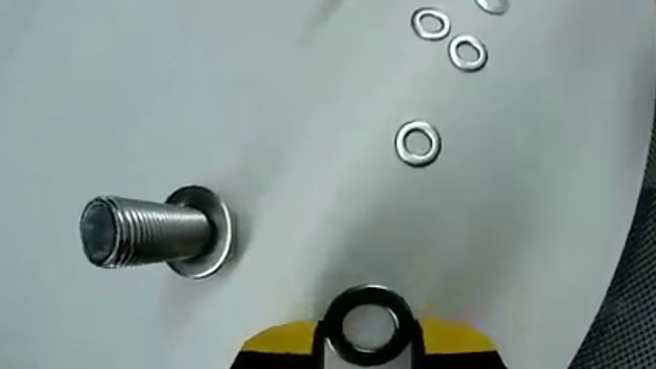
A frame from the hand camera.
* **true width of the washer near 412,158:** 1.9 centimeters
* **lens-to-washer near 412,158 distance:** 13.4 centimeters
